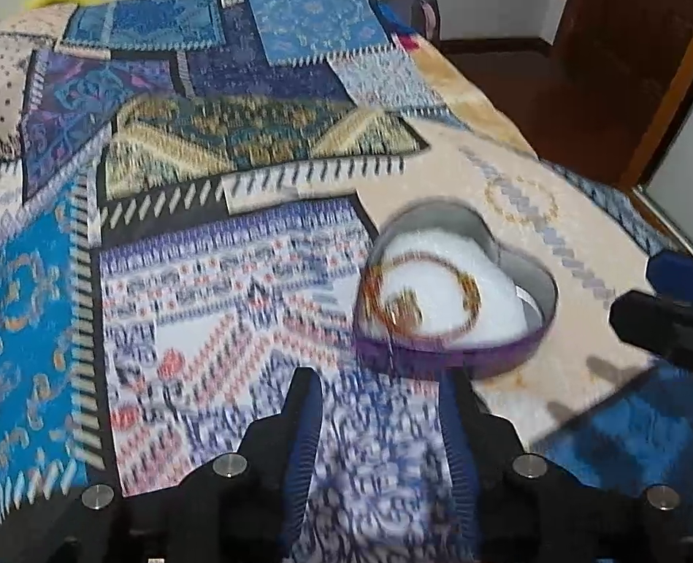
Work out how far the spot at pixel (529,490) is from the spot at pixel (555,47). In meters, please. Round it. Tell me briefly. Somewhere around 2.30 metres.
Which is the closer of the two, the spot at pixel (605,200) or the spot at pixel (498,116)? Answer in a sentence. The spot at pixel (605,200) is closer to the camera.
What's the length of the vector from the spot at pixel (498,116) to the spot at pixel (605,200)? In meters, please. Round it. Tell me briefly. approx 0.30 metres
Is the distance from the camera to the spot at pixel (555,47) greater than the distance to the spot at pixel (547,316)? Yes.
